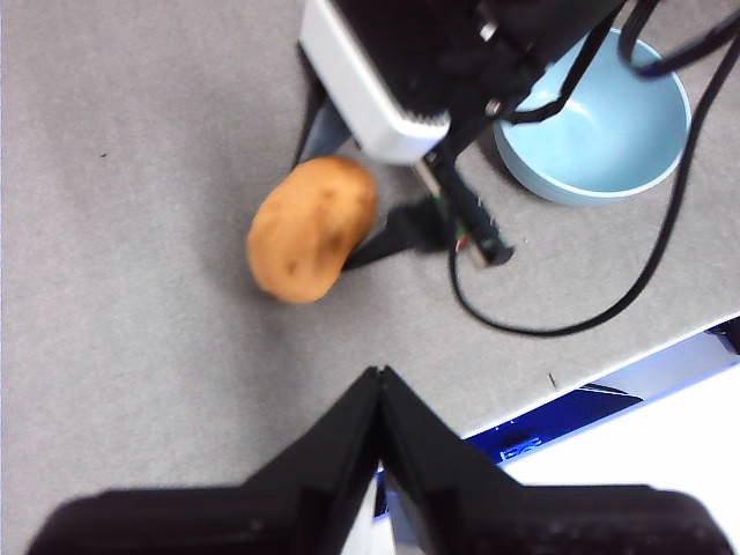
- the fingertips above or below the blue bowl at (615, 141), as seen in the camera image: below
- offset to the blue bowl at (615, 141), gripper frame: 16.2 cm to the right, then 3.2 cm up, then 26.9 cm forward
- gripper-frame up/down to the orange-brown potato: 0.4 cm up
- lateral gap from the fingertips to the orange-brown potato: 3.4 cm to the left
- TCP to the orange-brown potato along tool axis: 17.2 cm
